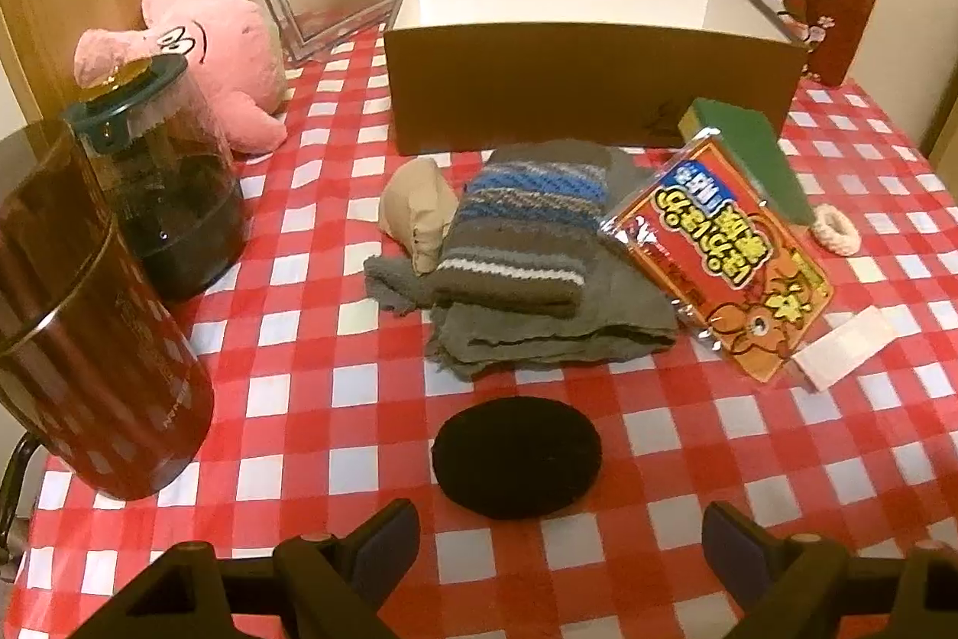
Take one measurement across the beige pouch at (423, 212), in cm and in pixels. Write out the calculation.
Actual span ≈ 5.2 cm
Endpoints: (392, 237), (452, 190)
Span in the image = √((452 − 392)² + (237 − 190)²) = 76 px
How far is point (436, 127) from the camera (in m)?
0.430
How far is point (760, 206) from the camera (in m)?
0.357
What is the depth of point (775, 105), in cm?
43.7
